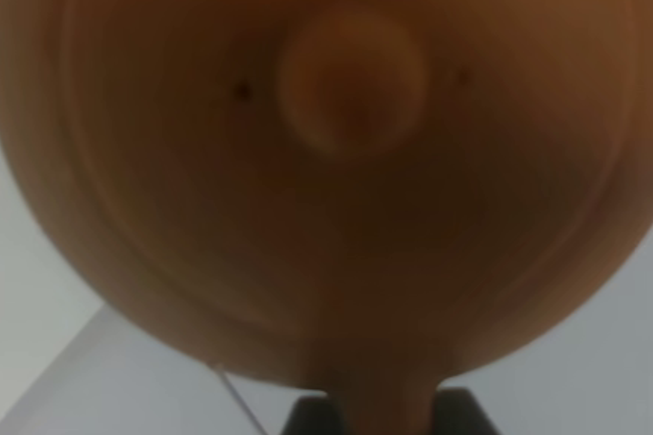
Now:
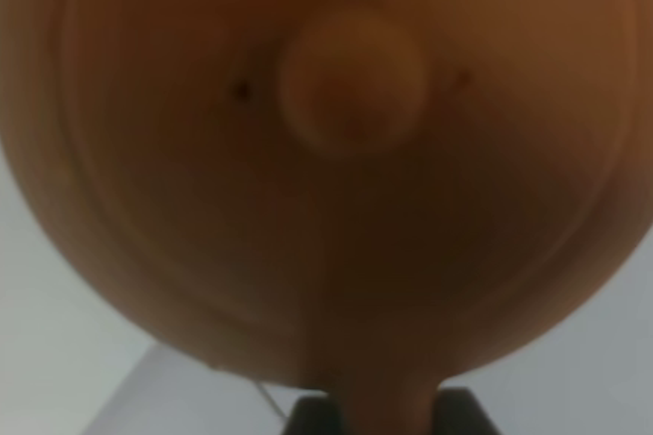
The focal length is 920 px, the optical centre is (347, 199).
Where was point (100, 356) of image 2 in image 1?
[53, 322]
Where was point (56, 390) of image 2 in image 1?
[6, 354]
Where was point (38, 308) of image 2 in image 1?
out of view
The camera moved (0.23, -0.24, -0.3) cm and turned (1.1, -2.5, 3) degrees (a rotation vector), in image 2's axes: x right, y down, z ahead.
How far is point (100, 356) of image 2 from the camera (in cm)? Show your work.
Match in image 1: (53, 322)
Lens distortion: small
Without the rotation = (53, 322) rotated by (-1.1, 2.5, -3) degrees = (103, 352)
Shift in y = 352 − 356 = -4 px, too small to triangulate
Estimated depth ≈ 43.6 cm
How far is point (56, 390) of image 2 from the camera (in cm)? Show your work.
Match in image 1: (6, 354)
Lens distortion: small
Without the rotation = (6, 354) rotated by (-1.1, 2.5, -3) degrees = (59, 386)
Shift in y = 386 − 390 = -4 px, too small to triangulate
Estimated depth ≈ 43.0 cm
